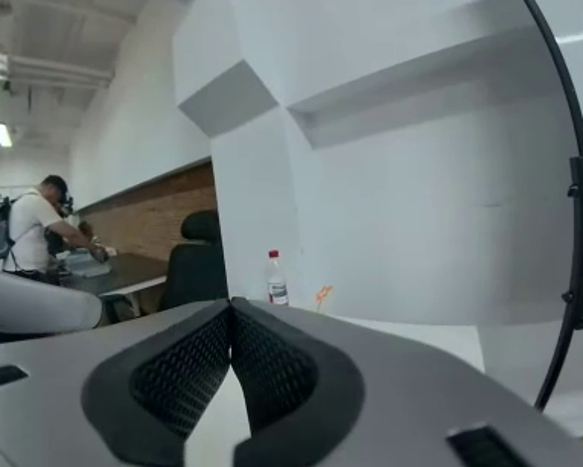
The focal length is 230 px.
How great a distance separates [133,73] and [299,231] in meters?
1.880

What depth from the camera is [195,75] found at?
0.655 metres

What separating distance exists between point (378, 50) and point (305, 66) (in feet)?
0.772

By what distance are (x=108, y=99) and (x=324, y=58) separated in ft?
7.725

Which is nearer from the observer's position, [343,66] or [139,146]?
[343,66]

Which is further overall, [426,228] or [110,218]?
[110,218]

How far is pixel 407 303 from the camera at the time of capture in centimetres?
79.1

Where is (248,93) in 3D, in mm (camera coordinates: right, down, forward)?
(-123, -459, 658)

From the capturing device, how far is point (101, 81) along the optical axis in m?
1.504

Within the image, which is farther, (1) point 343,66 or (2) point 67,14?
(2) point 67,14

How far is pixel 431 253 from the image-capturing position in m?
0.726

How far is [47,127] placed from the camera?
2.113 metres

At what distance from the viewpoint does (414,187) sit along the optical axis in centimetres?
71.1

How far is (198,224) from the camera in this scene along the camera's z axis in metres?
1.182

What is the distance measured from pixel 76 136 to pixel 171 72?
3238mm

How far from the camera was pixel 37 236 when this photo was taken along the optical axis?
0.786 meters

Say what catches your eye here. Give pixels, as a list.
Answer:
- stick (320, 294)

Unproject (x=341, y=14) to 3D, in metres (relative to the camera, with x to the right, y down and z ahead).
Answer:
(0.204, -0.654, 0.531)
